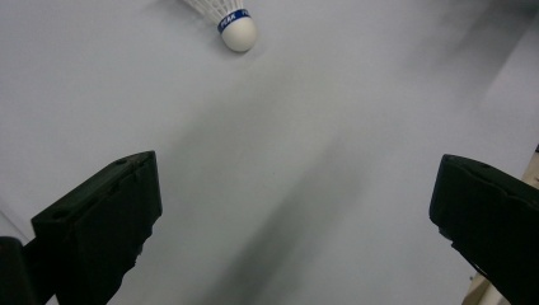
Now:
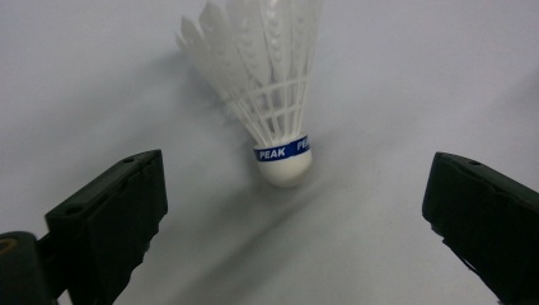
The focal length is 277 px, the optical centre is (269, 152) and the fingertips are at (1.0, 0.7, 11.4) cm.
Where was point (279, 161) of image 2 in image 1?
[233, 24]
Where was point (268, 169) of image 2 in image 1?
[227, 35]
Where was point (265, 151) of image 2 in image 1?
[223, 21]
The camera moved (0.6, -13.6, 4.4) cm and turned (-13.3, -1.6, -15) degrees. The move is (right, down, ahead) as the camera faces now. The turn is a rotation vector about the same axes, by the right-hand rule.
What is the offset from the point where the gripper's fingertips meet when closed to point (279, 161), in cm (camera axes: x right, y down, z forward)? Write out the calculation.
In image 1: (233, 24)
Lens distortion: small
With the camera's turn undone = (233, 24) rotated by (13.3, 1.6, 15) degrees = (285, -69)
Disparity in y = -69 - 161 = -230 px
Pixels from centre = -69 - 152 = -221 px
Depth = (focal length × move down - pixels from centre × move ahead) / disparity = (277 × (-13.6) - (-221) × 4.4) / (-230) = (-3767.2 - (-972.4)) / (-230) = -2794.8 / (-230) = 12.2 cm
Right of the camera = (x - centre x) × depth / focal length = (279 - 269) × 12.2 / 277 = 0.4 cm
Down from the camera = (y - centre y) × depth / focal length = (161 - 152) × 12.2 / 277 = 0.4 cm
From the fingertips = (right, down, depth) - fingertips = (0.4, 0.4, 12.2) - (1.0, 0.7, 11.4) = (-0.6, -0.3, 0.8) cm
If I closed now, would that point be between the fingertips? maybe
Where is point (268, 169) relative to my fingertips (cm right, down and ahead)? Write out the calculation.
In image 1: (227, 35)
Lens distortion: small
With the camera's turn undone = (227, 35) rotated by (13.3, 1.6, 15) degrees = (275, -57)
Disparity in y = -57 - 169 = -226 px
Pixels from centre = -57 - 152 = -209 px
Depth = (focal length × move down - pixels from centre × move ahead) / disparity = (277 × (-13.6) - (-209) × 4.4) / (-226) = (-3767.2 - (-919.6)) / (-226) = -2847.6 / (-226) = 12.6 cm
Right of the camera = (x - centre x) × depth / focal length = (268 - 269) × 12.6 / 277 = 0.0 cm
Down from the camera = (y - centre y) × depth / focal length = (169 - 152) × 12.6 / 277 = 0.8 cm
From the fingertips = (right, down, depth) - fingertips = (0.0, 0.8, 12.6) - (1.0, 0.7, 11.4) = (-1.0, 0.1, 1.2) cm
If I closed now, would that point be between the fingertips? maybe
